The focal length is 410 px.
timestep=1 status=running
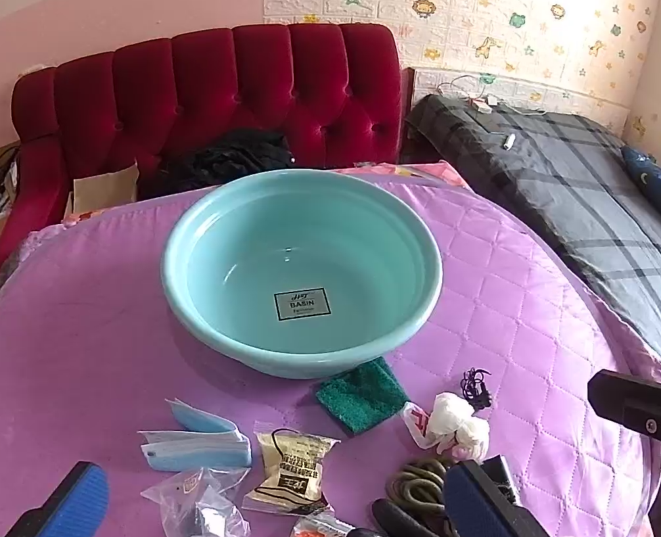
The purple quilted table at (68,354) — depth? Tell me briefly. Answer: Somewhere near 38.0 cm.
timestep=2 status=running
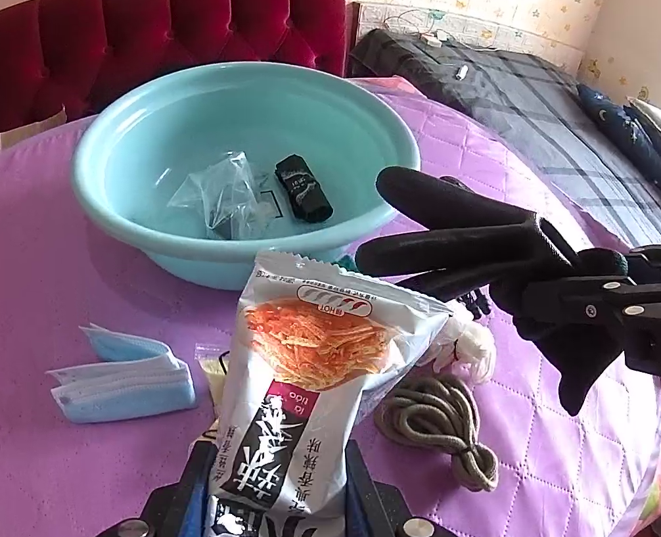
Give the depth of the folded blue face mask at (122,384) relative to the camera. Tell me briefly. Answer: It's about 21.6 cm away.
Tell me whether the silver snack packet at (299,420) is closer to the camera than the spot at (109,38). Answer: Yes.
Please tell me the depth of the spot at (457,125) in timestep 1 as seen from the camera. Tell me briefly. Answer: It's 133.4 cm away.
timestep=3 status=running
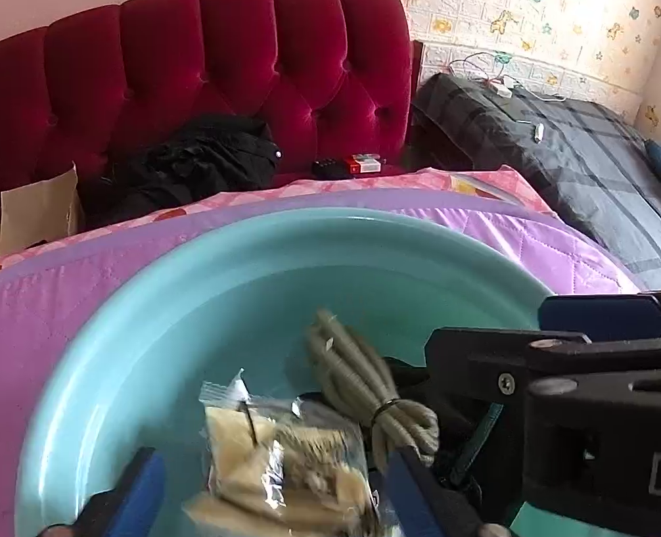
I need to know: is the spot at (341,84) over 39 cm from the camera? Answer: Yes.
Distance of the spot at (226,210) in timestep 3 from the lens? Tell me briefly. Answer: Looks like 35.2 cm.
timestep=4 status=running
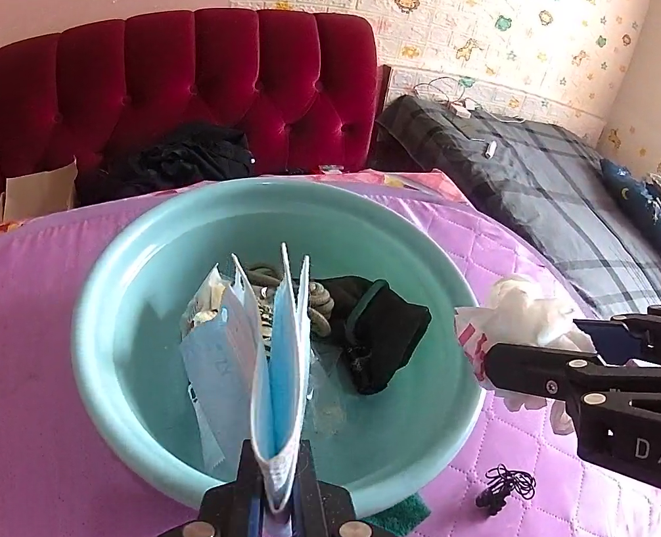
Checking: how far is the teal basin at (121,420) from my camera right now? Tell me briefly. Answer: About 17.6 cm from the camera.
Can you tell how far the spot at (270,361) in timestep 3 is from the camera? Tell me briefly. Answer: 22.3 cm or so.
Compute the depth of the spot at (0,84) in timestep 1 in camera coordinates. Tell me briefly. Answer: The spot at (0,84) in timestep 1 sits about 92.8 cm away.
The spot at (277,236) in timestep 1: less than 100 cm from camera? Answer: Yes.
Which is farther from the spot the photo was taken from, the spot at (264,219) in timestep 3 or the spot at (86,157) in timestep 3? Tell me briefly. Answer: The spot at (86,157) in timestep 3 is further away.
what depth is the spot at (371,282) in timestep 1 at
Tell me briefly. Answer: 48.0 cm.
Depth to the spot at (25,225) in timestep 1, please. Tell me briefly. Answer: About 84.3 cm.
